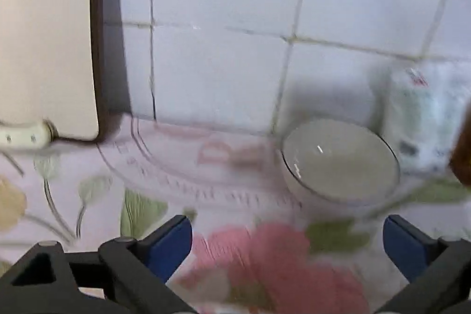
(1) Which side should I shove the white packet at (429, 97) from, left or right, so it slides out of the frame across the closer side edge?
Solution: Left.
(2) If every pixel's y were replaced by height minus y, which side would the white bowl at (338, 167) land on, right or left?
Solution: Right.
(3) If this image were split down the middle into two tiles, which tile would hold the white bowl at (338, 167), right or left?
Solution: Right.
